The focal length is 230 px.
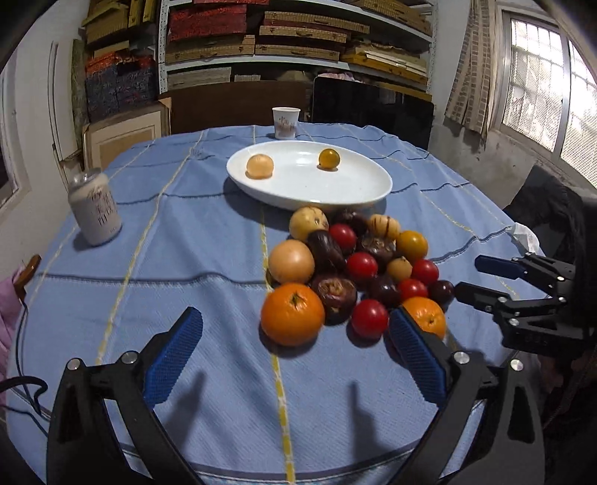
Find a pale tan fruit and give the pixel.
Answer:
[260,166]

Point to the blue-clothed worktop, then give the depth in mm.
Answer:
(149, 261), 211 mm

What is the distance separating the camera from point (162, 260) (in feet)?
0.701

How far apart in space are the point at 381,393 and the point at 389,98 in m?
1.647

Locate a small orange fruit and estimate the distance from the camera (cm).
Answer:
[328, 158], 37.1 cm

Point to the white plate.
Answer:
(358, 194)

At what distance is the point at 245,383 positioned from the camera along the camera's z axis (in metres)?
0.133

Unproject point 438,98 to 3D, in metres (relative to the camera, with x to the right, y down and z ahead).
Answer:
(1.136, -1.171, 1.279)

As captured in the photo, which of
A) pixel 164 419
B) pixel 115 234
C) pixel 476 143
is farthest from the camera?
pixel 476 143

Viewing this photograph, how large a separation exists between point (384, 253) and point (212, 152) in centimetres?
42.1

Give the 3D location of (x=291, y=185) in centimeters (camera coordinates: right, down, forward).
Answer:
(-0.6, -9.1, 33.6)

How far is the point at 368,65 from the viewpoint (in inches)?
42.95

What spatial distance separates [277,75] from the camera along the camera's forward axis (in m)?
1.163

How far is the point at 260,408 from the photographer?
0.121 meters

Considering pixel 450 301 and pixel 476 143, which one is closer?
pixel 450 301

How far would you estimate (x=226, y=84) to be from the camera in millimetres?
1051

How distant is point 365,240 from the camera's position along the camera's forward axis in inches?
9.12

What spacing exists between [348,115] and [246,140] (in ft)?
3.350

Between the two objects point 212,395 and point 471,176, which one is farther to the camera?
point 471,176

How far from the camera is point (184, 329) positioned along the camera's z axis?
0.089 metres

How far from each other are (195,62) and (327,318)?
146.8 centimetres
